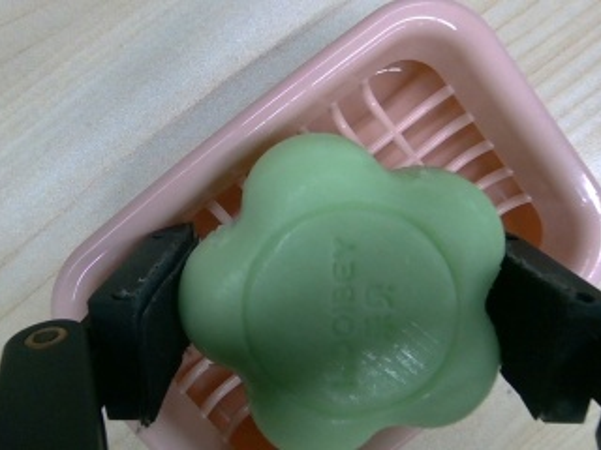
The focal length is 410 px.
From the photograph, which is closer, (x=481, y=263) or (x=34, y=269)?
(x=481, y=263)

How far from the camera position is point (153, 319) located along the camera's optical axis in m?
0.07

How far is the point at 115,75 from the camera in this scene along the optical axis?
11.6cm

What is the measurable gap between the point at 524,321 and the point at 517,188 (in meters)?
0.04

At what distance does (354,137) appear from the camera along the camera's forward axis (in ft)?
0.38

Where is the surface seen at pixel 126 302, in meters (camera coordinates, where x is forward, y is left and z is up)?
(0.065, 0.028, -0.012)

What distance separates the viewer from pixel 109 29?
11.5 cm

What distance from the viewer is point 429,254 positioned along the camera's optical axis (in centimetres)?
7.2

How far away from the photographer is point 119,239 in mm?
91

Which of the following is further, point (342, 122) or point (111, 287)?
point (342, 122)

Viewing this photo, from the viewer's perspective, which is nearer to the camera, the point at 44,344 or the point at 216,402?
the point at 44,344

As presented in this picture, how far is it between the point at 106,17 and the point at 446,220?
0.356ft

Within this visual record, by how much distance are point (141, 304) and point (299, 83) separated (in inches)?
2.24

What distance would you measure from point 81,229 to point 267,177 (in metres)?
0.08

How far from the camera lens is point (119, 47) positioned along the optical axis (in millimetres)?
115

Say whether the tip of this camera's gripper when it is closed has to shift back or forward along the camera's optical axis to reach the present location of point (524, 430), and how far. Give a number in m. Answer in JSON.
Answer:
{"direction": "forward", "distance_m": 0.022}

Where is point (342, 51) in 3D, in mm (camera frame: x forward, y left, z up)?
(90, -9, 39)

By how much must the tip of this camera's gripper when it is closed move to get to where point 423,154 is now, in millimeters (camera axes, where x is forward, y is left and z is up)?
(0, -27, 27)

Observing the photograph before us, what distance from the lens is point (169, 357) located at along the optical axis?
7.7 centimetres

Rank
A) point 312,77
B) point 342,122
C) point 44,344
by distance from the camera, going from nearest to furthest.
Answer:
point 44,344
point 312,77
point 342,122

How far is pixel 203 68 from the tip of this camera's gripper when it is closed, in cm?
6.4

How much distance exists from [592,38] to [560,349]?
10.7 cm

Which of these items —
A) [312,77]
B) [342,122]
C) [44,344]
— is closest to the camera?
[44,344]

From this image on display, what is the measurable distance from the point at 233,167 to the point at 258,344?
0.04 metres

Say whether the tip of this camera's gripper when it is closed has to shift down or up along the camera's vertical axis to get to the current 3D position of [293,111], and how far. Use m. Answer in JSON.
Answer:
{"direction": "up", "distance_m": 0.033}

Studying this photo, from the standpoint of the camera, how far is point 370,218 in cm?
7.1

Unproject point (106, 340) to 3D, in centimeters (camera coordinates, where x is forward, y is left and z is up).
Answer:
(6.6, 3.2, -1.9)
